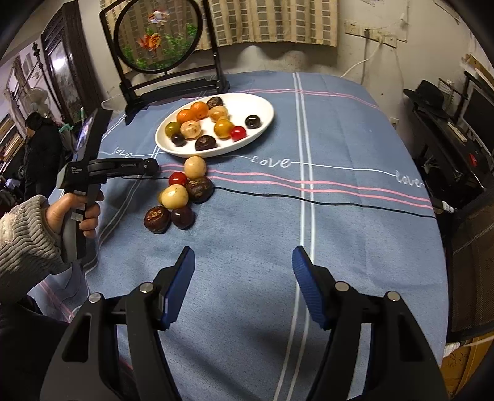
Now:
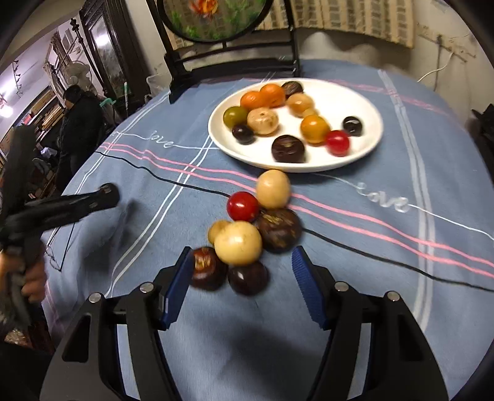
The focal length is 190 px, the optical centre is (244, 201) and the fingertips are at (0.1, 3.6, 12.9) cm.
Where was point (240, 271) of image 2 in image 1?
[176, 211]
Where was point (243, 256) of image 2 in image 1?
[176, 201]
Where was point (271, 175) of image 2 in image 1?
[192, 158]
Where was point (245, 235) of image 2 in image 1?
[177, 188]
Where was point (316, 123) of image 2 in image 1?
[223, 124]
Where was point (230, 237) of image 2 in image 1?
[169, 192]
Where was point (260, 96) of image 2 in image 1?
[189, 112]
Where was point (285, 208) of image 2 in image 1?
[203, 177]
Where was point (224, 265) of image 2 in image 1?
[168, 213]
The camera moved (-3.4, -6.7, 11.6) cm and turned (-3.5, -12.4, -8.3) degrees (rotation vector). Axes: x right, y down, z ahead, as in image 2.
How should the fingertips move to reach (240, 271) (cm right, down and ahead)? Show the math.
Match in image 1: (176, 211)
Lens distortion: small
Without the rotation = (176, 211) rotated by (3.5, 12.4, 8.3) degrees = (220, 193)
Disparity in y = 193 − 271 = -78 px
Pixels from centre = 193 − 201 = -8 px
Depth = (focal length × move down − pixels from centre × move ahead) / disparity = (190 × (-6.7) − (-8) × 11.6) / (-78) = (-1273 − (-92.8)) / (-78) = -1180.2 / (-78) = 15.1 cm
Right of the camera ≈ -0.3 cm
Down from the camera ≈ 5.8 cm
Offset = (right, down, depth) − fingertips = (-0.3, 5.8, 15.1) − (0.1, 3.6, 12.9) = (-0.4, 2.2, 2.2) cm
Is that point where the fingertips would close? no
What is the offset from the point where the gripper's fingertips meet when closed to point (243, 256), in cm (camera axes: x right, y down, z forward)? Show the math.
Match in image 1: (176, 201)
Lens distortion: small
Without the rotation = (176, 201) rotated by (3.5, 12.4, 8.3) degrees = (221, 183)
Disparity in y = 183 − 256 = -73 px
Pixels from centre = 183 − 201 = -18 px
Depth = (focal length × move down − pixels from centre × move ahead) / disparity = (190 × (-6.7) − (-18) × 11.6) / (-73) = (-1273 − (-208.8)) / (-73) = -1064.2 / (-73) = 14.6 cm
Right of the camera ≈ -0.1 cm
Down from the camera ≈ 4.4 cm
Offset = (right, down, depth) − fingertips = (-0.1, 4.4, 14.6) − (0.1, 3.6, 12.9) = (-0.2, 0.8, 1.7) cm
Is that point where the fingertips would close? maybe
